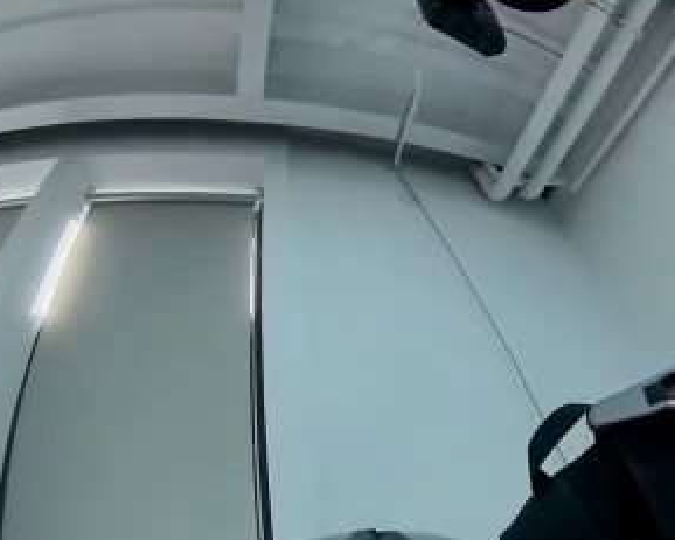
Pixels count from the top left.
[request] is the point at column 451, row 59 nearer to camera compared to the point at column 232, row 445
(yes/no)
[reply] No.
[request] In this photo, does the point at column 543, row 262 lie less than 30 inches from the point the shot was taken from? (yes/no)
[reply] No.
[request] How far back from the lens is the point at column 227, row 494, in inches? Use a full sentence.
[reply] Along the camera's viewing axis, the point at column 227, row 494 is 29.7 inches out.
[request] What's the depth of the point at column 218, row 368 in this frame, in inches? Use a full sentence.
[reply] From the lens, the point at column 218, row 368 is about 39.7 inches away.
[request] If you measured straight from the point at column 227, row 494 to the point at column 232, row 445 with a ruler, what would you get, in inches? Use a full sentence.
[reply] As the crow flies, the point at column 227, row 494 to the point at column 232, row 445 is 5.2 inches.
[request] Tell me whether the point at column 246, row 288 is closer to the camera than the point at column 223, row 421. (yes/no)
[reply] No.
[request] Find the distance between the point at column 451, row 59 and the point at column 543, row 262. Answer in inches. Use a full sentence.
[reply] Measured point to point, the point at column 451, row 59 and the point at column 543, row 262 are 39.7 inches apart.
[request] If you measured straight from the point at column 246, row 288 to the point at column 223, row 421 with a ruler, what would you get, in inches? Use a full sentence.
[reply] The Euclidean distance from the point at column 246, row 288 to the point at column 223, row 421 measures 19.3 inches.
